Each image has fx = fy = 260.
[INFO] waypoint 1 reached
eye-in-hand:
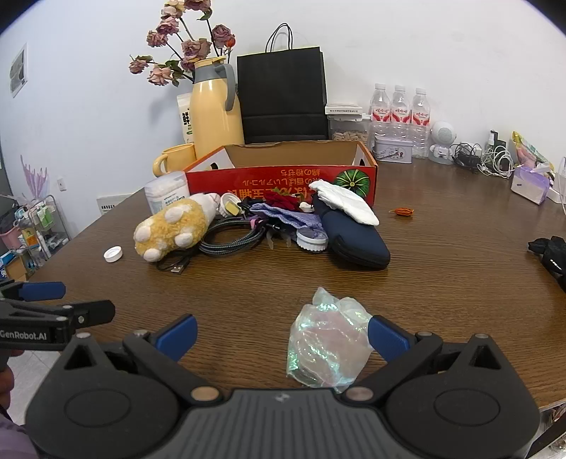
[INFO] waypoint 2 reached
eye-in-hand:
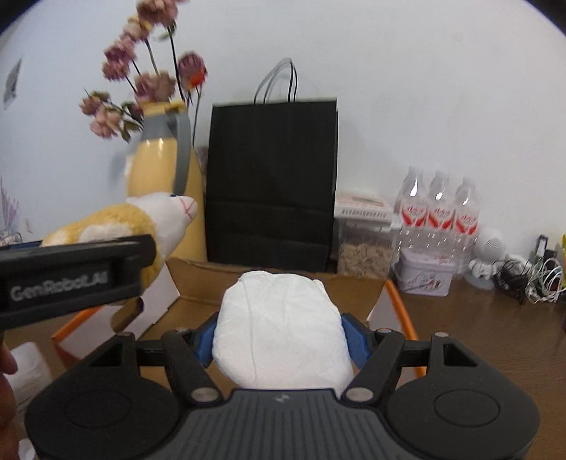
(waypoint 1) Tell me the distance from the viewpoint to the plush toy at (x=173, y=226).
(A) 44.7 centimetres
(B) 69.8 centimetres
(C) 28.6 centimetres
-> (C)
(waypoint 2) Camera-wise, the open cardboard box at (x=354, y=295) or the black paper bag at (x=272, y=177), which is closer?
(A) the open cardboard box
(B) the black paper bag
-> (A)
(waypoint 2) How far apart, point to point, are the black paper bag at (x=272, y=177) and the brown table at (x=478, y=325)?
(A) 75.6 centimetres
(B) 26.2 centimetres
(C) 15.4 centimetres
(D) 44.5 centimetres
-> (D)
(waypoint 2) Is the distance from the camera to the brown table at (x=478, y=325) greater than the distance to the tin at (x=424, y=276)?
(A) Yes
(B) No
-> (B)
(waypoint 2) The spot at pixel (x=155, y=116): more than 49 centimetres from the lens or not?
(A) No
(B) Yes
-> (A)
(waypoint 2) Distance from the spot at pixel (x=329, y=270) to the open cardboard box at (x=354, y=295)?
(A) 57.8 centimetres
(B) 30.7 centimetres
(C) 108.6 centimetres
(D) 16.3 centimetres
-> (D)
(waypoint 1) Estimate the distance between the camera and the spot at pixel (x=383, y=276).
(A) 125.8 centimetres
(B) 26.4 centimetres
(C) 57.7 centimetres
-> (B)
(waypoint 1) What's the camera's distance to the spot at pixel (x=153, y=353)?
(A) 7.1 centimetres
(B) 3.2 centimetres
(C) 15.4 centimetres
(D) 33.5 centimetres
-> (A)
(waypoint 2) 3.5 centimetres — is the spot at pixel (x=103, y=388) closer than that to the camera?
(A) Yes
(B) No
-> (B)
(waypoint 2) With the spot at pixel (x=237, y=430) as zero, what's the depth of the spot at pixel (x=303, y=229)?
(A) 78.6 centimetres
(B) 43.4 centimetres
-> (B)
